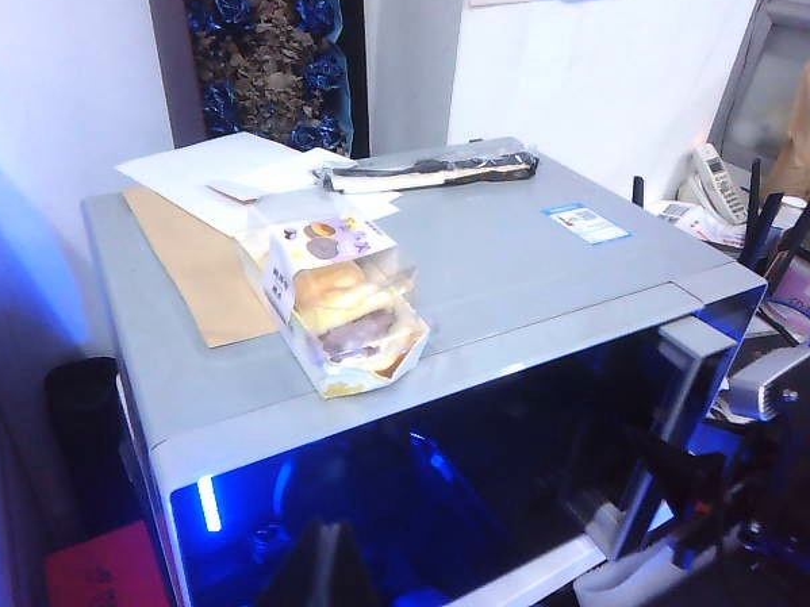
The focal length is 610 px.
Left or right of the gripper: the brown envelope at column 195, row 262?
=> My answer: left.
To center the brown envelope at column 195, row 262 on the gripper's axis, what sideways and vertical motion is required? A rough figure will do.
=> The gripper should go 13cm left and 12cm down.
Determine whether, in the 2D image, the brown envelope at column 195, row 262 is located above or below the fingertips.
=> In the 2D image, the brown envelope at column 195, row 262 is above the fingertips.
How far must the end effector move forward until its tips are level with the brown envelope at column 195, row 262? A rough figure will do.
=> 32cm in the pointing direction.
